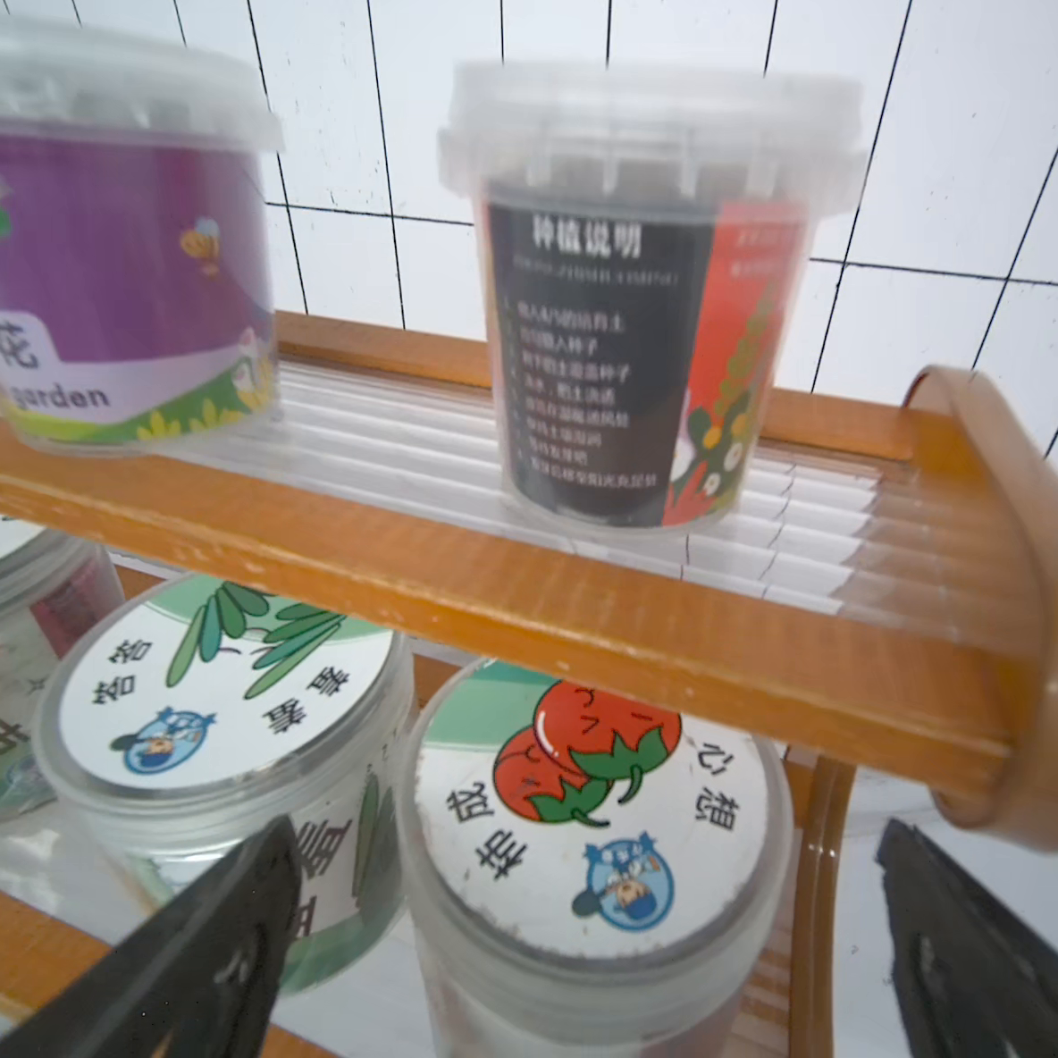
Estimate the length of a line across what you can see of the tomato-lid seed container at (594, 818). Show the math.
True size ≈ 7.3 cm
Edges: (403, 859), (788, 859)
Size in pixels = 788 − 403 = 385 px
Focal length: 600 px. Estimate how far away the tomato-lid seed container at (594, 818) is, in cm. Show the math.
Distance from the camera = focal length × true size ÷ size in pixels = 600 × 7.3 ÷ 385 = 11.4 cm
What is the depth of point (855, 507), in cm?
12.8
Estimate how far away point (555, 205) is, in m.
0.083
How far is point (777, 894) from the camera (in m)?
0.113
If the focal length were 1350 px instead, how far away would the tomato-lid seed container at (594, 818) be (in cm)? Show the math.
Distance from the camera = focal length × true size ÷ size in pixels = 1350 × 7.3 ÷ 385 = 25.6 cm
